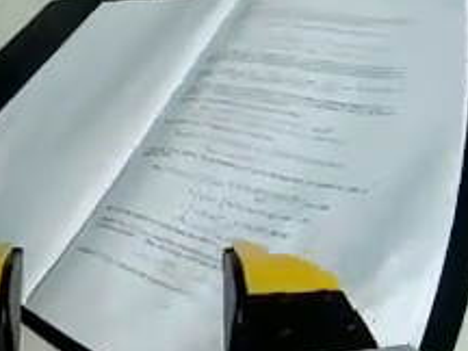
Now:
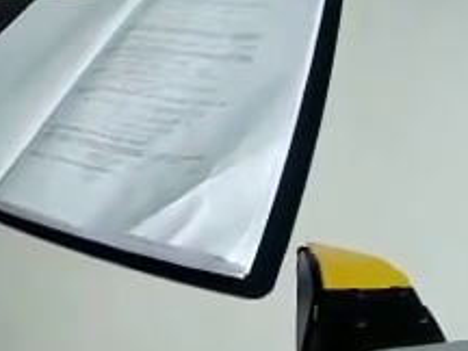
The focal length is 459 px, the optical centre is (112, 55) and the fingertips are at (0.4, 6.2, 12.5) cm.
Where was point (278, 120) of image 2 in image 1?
[439, 184]
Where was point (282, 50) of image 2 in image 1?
[431, 88]
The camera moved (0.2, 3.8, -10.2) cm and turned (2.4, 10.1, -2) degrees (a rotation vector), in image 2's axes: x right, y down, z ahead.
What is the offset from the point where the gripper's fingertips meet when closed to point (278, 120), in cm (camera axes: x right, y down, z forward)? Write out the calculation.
Match in image 1: (439, 184)
Lens distortion: too large to triangulate
Estimated depth ~ 26.9 cm
Right of the camera ~ 10.2 cm
Down from the camera ~ 4.0 cm
From the fingertips = (right, down, depth) - fingertips = (10.2, 4.0, 26.9) - (0.4, 6.2, 12.5) = (9.8, -2.2, 14.4) cm
Would closing now pinch that exact spot? no
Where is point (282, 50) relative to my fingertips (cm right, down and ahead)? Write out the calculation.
Match in image 1: (431, 88)
Lens distortion: too large to triangulate
Estimated depth ~ 32.9 cm
Right of the camera ~ 12.8 cm
Down from the camera ~ -0.3 cm
From the fingertips = (right, down, depth) - fingertips = (12.8, -0.3, 32.9) - (0.4, 6.2, 12.5) = (12.4, -6.5, 20.4) cm
Would closing now pinch that exact spot? no
